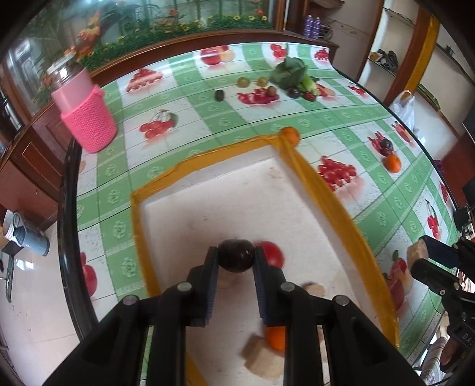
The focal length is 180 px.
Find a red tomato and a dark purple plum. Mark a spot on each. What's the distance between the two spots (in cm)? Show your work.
Red tomato: pixel (272, 254), depth ≈ 15.6 cm
Dark purple plum: pixel (236, 256), depth ≈ 11.3 cm
Difference across the image ≈ 3.4 cm
Depth difference = 15.6 - 11.3 = 4.3 cm
Total distance = sqrt(difference across the image^2 + depth difference^2) = sqrt(3.4^2 + 4.3^2) = 5.5 cm
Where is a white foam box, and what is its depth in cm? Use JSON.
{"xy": [208, 208], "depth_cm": 20.1}
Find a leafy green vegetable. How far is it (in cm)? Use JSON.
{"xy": [289, 73], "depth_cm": 31.1}
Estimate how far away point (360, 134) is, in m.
0.281
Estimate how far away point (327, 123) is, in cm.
28.4
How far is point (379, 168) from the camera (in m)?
0.244
